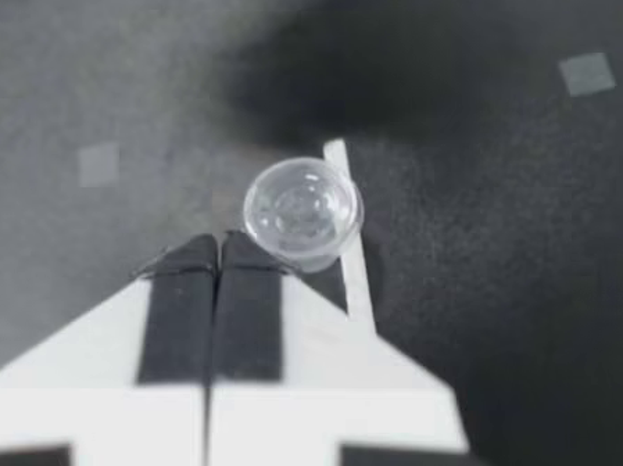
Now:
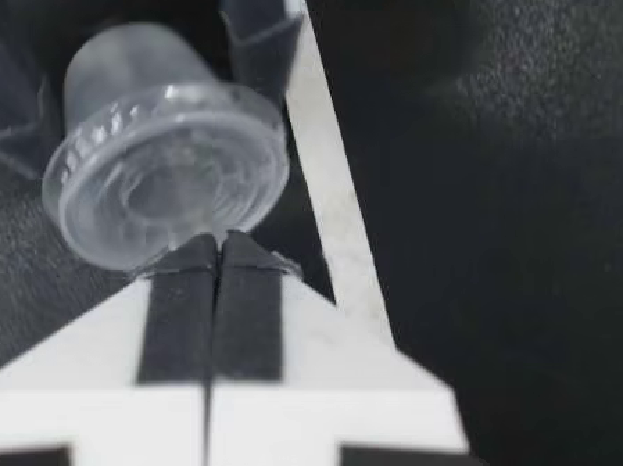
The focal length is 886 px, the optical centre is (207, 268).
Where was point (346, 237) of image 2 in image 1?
[354, 272]
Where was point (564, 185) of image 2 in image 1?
[462, 257]
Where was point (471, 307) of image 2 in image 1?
[412, 309]
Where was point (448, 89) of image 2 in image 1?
[411, 209]
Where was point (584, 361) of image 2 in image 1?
[464, 338]
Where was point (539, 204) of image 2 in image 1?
[449, 265]
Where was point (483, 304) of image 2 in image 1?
[418, 308]
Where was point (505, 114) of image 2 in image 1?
[437, 223]
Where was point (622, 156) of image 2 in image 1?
[490, 246]
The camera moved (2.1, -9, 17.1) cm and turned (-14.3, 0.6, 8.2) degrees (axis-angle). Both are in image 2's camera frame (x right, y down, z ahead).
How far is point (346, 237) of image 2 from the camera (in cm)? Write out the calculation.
In image 1: (354, 272)
Lens distortion: small
With the camera's turn undone = (354, 272) rotated by (14.3, -0.6, -8.2) degrees = (332, 26)
Parallax in y = 26 - 237 = -211 px
Pixels from centre = 26 - 268 = -242 px
Depth = (focal length * move down - pixels from centre * move ahead) / parallax = (886 * (-9) - (-242) * 17.1) / (-211) = (-7974 - (-4138.2)) / (-211) = -3835.8 / (-211) = 18.2 cm
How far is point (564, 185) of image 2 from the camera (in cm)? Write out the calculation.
In image 1: (462, 257)
Lens distortion: small
With the camera's turn undone = (462, 257) rotated by (14.3, -0.6, -8.2) degrees = (441, -6)
Parallax in y = -6 - 185 = -191 px
Pixels from centre = -6 - 268 = -274 px
Depth = (focal length * move down - pixels from centre * move ahead) / parallax = (886 * (-9) - (-274) * 17.1) / (-191) = (-7974 - (-4685.4)) / (-191) = -3288.6 / (-191) = 17.2 cm
